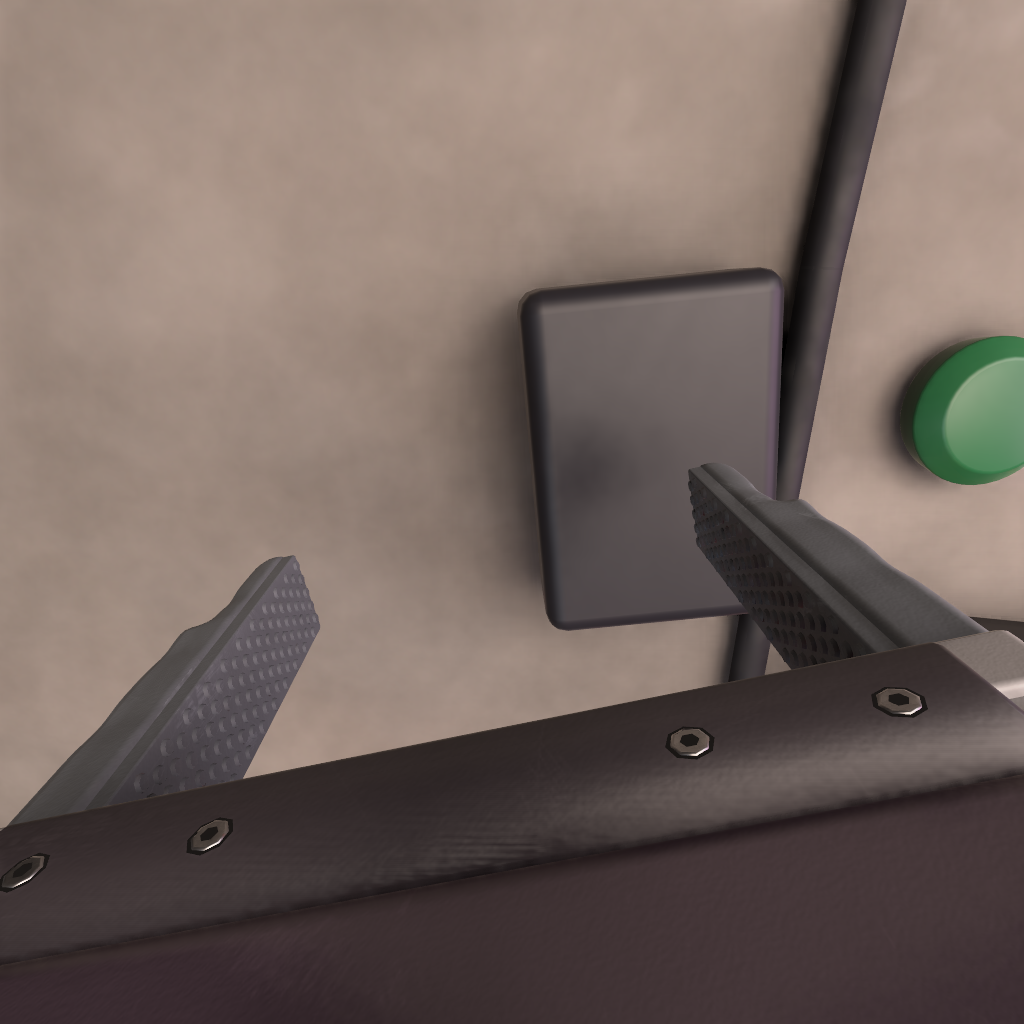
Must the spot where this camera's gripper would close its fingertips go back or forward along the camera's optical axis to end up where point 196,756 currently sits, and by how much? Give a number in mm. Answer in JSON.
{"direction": "back", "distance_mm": 67}

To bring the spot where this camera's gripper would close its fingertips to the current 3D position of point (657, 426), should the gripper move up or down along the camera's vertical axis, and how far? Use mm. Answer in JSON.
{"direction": "up", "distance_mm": 41}

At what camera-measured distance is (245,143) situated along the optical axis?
238mm

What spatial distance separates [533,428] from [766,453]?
0.275 feet

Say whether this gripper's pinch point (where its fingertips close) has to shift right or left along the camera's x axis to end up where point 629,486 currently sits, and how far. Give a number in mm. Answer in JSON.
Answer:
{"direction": "right", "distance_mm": 47}

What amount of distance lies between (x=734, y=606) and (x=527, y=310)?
0.137 metres

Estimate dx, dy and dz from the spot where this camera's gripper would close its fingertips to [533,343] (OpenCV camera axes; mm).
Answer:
(11, -68, 35)

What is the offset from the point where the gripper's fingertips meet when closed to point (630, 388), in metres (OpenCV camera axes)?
(0.045, -0.053, 0.040)

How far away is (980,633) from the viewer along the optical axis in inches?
3.38

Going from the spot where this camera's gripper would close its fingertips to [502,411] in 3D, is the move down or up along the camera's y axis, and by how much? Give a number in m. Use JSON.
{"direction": "up", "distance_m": 0.053}

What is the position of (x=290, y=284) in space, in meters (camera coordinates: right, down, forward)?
(-0.086, -0.088, 0.254)

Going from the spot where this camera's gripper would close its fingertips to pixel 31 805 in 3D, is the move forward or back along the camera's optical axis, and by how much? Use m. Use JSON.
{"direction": "back", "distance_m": 0.087}

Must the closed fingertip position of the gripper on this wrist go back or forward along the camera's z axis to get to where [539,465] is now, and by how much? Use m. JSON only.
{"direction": "forward", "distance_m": 0.051}

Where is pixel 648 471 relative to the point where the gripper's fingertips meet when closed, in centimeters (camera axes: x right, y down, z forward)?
(5.3, -2.5, 5.0)

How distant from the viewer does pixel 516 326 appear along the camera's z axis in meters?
0.261

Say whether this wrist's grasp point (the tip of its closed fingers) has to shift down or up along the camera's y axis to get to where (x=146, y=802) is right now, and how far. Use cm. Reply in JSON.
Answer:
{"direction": "down", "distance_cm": 2.3}

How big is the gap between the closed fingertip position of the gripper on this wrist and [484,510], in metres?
0.102

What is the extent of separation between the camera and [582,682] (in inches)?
12.46

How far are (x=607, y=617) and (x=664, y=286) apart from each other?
12.2 cm

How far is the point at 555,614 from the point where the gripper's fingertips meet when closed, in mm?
78
